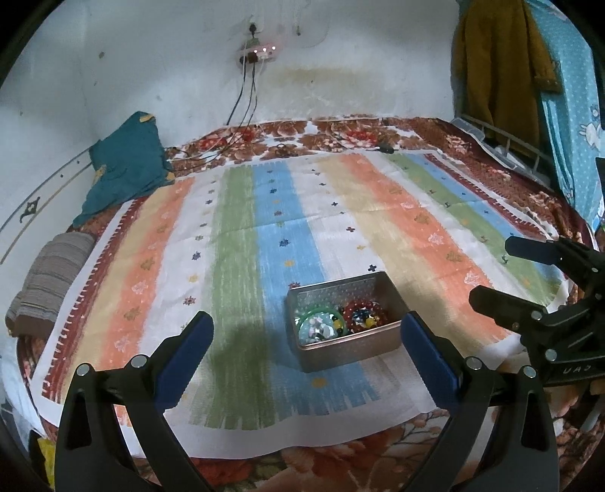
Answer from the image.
How far is the floral blanket located at (340, 132) from me, looking through this camera in inches? Leave out the unit.
37.4

How far is the striped cloth located at (378, 212) from me, looking through this camera in inches? Leave out the unit.
21.0

How far is the teal cloth located at (128, 159) from me, looking through this camera in inches? Leave out the unit.
28.7

How far is the spot at pixel (303, 388) from me, looking through this camera in inches? Leave out the unit.
9.7

